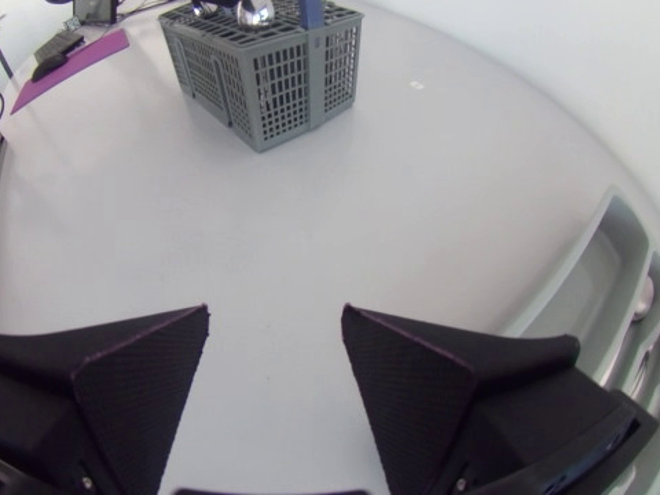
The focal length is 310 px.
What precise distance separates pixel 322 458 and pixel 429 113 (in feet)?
1.229

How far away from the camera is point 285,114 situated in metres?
0.278

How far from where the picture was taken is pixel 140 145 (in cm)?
30.7

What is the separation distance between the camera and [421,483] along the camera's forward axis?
0.060 m

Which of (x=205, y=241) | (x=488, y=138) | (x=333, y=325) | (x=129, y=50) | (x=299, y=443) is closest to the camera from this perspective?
(x=299, y=443)

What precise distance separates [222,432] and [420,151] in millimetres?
311

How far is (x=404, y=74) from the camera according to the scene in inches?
15.90

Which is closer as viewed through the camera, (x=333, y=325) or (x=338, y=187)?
(x=333, y=325)

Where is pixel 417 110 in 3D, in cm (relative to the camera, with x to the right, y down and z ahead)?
(11.4, -16.7, 35.4)

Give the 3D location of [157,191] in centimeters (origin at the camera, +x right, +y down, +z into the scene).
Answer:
(-16.8, -5.4, 27.0)

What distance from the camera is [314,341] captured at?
0.688ft

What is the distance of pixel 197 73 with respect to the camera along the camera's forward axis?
0.948 ft

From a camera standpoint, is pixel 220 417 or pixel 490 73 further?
pixel 490 73

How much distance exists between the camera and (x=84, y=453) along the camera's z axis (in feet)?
0.114

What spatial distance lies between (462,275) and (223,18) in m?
0.331

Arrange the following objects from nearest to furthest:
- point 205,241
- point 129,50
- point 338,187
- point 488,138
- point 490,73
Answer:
point 205,241 → point 338,187 → point 488,138 → point 490,73 → point 129,50

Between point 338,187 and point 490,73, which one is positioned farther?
point 490,73

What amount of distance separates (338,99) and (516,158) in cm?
22.6

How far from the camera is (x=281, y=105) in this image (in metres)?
0.267

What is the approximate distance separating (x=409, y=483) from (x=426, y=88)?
0.444 meters

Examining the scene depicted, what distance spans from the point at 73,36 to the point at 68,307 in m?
1.016

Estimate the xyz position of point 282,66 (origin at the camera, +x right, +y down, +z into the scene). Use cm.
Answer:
(-3.6, -15.3, 23.2)

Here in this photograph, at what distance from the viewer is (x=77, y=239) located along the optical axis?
9.32 inches
